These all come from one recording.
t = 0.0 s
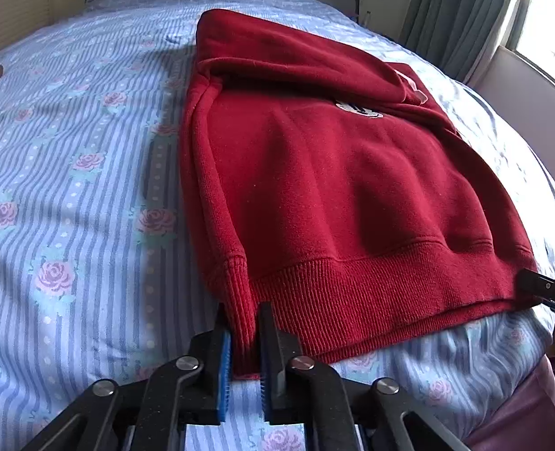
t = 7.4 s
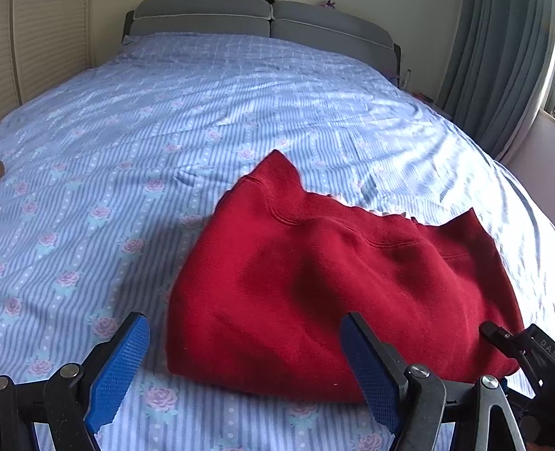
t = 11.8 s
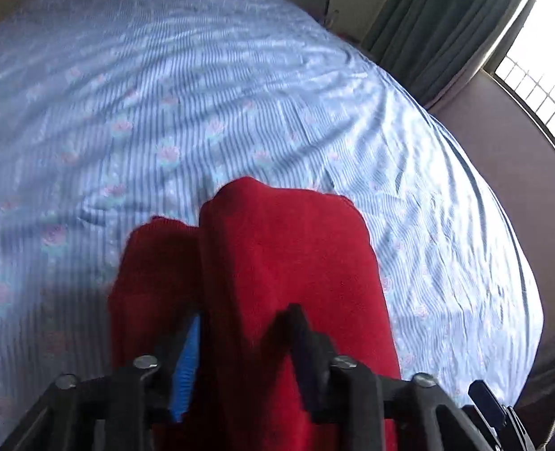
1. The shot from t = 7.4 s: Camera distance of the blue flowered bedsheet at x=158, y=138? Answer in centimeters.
35.3 cm
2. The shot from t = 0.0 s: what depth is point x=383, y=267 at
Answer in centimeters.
14.7 cm
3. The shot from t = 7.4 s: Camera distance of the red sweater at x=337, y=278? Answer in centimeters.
18.9 cm
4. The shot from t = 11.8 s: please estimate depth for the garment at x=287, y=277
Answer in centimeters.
12.1 cm
